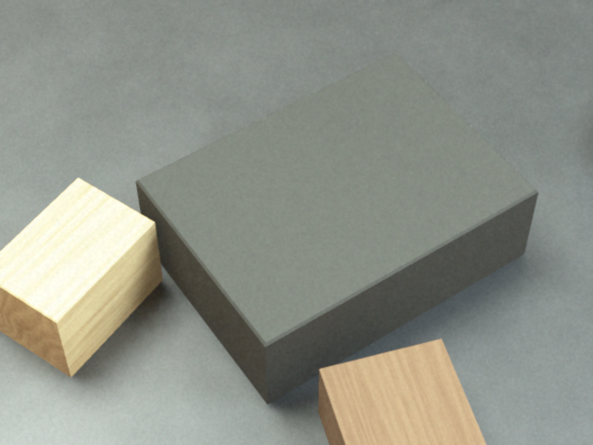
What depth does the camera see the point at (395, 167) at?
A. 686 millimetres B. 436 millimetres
B
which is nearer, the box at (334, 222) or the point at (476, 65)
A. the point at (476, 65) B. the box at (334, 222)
B
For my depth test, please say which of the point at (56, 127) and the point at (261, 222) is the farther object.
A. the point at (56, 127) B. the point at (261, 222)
A
